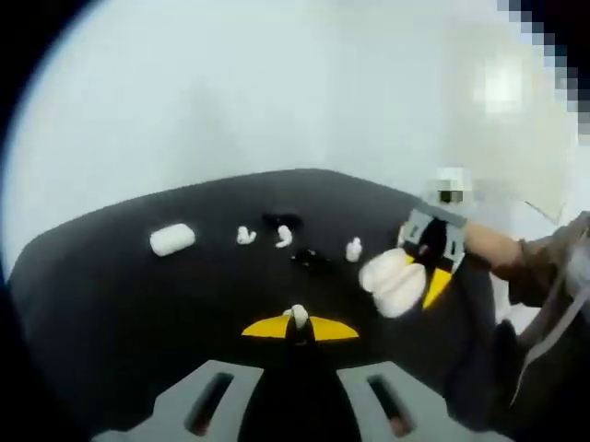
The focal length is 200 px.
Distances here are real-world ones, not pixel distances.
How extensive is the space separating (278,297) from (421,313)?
5.50 inches

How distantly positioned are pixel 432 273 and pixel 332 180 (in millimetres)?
492

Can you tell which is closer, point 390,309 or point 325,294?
point 390,309

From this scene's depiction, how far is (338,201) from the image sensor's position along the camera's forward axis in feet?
1.414

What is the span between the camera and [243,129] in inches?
20.71

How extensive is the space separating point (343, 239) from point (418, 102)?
616mm

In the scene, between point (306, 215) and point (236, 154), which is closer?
point (306, 215)

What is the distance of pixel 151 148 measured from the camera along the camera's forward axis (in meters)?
0.357

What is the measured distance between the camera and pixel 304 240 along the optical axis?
25.9cm

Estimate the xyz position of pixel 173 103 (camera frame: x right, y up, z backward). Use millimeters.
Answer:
(-324, 313, -343)

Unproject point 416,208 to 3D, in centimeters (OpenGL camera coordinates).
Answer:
(16.0, 2.5, -23.9)

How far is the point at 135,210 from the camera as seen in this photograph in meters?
0.295

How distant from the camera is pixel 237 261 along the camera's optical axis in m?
0.204

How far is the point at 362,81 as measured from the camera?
1.923ft

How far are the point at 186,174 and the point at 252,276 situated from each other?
43.5 cm

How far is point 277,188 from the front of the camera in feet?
1.570

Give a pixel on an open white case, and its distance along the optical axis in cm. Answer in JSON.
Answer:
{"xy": [393, 282], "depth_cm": 15.1}

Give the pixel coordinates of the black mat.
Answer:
(111,313)

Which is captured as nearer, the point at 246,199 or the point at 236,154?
the point at 246,199
